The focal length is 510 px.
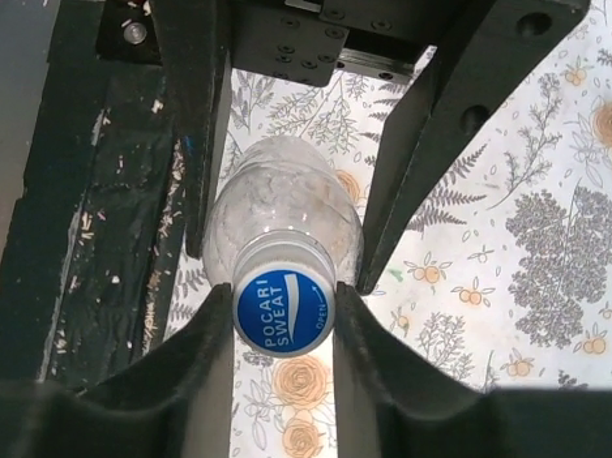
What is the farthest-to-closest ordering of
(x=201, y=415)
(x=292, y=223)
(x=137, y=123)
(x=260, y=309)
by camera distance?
(x=137, y=123)
(x=292, y=223)
(x=260, y=309)
(x=201, y=415)

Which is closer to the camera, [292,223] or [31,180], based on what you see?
[292,223]

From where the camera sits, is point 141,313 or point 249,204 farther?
point 141,313

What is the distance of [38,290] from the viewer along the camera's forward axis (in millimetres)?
398

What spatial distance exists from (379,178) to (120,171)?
29.3cm

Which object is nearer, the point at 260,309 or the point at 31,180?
the point at 260,309

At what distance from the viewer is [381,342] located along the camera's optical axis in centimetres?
9.8

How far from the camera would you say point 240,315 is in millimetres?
117

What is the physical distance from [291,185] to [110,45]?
343mm

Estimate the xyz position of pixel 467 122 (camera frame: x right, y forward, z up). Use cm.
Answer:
(4.8, 15.4, 3.2)

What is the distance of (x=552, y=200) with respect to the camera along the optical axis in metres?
0.41

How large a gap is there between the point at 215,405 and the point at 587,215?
40.2 cm

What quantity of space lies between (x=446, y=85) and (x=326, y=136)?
0.925 feet

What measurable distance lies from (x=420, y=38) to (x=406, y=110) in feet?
0.09

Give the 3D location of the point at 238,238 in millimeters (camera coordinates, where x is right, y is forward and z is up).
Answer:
(-23, 171, -3)

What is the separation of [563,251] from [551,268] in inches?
0.66

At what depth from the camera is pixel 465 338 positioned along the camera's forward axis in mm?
386

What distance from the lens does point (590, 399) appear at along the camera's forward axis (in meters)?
0.03

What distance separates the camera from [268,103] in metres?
0.43

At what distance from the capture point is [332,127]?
42.4cm

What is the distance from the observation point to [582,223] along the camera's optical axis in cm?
40.4

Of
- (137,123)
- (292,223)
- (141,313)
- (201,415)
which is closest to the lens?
(201,415)

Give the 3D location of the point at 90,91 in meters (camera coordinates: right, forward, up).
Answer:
(-0.185, 0.434, 0.118)
